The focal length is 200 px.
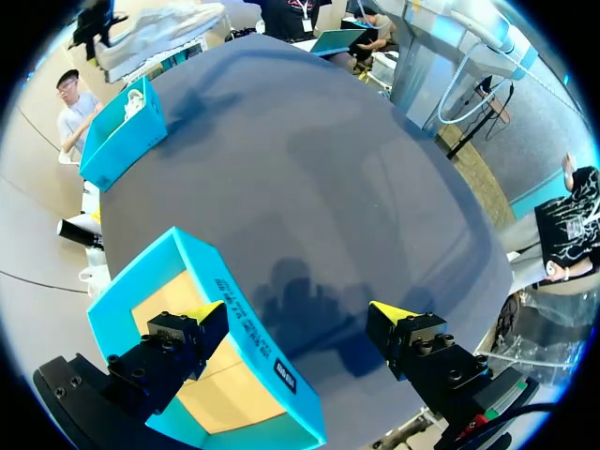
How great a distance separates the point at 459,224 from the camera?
37.9 cm

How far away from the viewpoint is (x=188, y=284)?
0.339m

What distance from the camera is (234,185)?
404 mm

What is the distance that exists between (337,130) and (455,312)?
1.736 feet

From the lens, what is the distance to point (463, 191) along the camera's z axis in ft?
1.329

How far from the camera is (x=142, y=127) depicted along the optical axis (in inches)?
14.57

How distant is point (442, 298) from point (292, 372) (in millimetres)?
347

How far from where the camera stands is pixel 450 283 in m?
0.340

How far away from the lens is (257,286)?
1.138 feet

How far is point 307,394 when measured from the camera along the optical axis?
0.815 feet

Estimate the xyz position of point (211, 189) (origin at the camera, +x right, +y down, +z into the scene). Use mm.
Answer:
(-191, -87, 402)

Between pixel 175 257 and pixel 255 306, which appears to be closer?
pixel 175 257

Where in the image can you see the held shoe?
(159, 33)

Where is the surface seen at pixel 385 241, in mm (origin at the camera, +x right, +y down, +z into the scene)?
(175, 24, 369)

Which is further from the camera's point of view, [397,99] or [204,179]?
[397,99]

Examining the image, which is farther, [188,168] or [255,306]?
[188,168]

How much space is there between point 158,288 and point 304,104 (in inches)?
23.06

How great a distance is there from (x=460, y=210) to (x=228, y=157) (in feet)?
1.984
